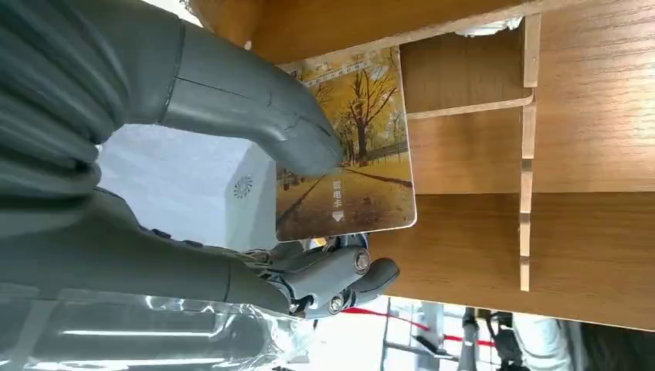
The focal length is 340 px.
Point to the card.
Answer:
[347,148]

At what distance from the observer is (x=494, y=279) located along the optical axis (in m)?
0.171

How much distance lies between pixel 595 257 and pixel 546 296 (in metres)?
0.029

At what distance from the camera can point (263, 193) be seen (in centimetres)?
118.8

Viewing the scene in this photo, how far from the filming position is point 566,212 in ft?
0.563

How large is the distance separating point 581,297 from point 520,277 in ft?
0.091

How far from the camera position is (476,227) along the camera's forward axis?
18.8cm

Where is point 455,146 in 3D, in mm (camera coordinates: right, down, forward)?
(68, -22, 178)

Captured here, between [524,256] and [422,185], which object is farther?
[422,185]

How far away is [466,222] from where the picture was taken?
0.629ft

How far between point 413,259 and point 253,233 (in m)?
0.997

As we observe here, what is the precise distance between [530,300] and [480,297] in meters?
0.022

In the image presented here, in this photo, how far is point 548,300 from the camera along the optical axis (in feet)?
0.514

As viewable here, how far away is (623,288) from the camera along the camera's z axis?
14.7 centimetres

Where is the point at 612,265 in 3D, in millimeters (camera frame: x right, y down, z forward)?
(131, 36, 152)

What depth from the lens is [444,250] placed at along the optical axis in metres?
0.190

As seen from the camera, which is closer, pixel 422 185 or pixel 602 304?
pixel 602 304
